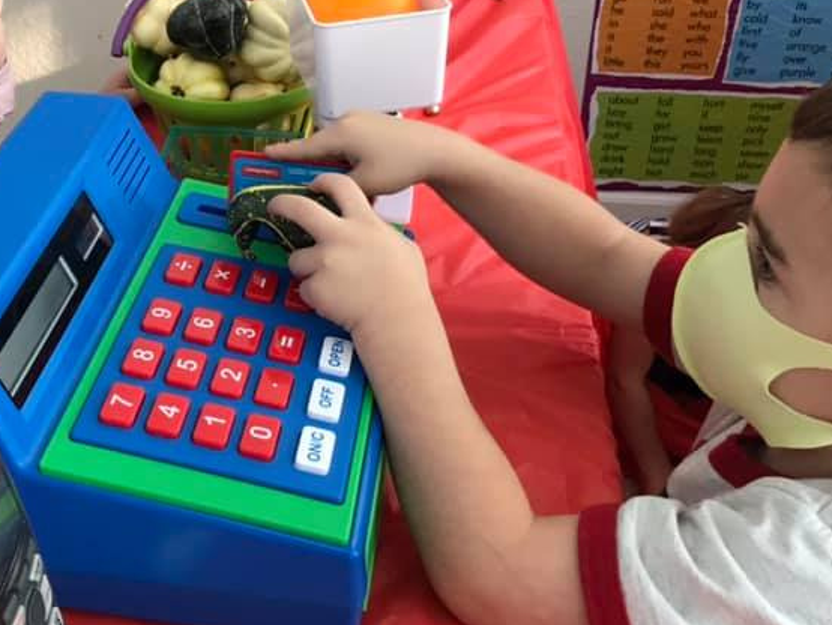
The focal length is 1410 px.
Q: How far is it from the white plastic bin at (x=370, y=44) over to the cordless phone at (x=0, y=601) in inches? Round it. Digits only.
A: 20
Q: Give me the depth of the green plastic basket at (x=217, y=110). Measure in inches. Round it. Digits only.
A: 43
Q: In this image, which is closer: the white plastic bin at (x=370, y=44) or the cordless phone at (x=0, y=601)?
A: cordless phone
